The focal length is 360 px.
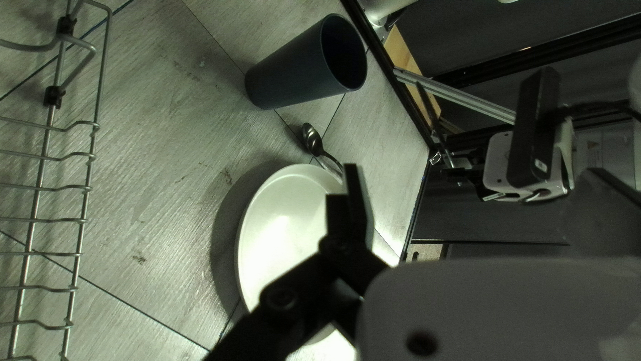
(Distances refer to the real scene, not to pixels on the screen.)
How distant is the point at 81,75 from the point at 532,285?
0.404 meters

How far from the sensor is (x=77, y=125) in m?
0.339

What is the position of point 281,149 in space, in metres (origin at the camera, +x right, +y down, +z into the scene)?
(-0.054, -0.045, 0.531)

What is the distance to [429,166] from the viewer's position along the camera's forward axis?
2.928 ft

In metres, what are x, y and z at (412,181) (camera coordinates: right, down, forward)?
(0.215, 0.003, 0.819)

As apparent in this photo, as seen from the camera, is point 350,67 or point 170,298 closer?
point 170,298

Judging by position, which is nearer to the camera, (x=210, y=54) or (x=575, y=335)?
(x=575, y=335)

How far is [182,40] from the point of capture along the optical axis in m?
0.433

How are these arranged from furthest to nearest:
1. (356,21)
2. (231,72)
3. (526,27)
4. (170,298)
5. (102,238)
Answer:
(526,27)
(356,21)
(231,72)
(170,298)
(102,238)

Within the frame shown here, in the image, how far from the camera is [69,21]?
0.328m

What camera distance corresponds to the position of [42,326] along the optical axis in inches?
11.70

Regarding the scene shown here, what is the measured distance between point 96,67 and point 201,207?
0.590 feet

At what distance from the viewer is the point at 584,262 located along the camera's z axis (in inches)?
3.17

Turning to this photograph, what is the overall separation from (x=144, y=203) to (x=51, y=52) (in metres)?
0.162

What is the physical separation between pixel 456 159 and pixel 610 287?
0.560 meters

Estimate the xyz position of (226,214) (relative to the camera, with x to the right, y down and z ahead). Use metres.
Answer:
(-0.114, 0.043, 0.447)

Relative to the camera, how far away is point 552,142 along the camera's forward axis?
0.436 metres

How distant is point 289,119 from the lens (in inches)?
21.72

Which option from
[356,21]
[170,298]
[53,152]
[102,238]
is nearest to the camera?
[53,152]

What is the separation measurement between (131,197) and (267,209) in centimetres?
17.6

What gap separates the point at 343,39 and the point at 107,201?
32.2cm

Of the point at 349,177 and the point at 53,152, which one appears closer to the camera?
the point at 349,177

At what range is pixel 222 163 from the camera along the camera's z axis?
45.3cm
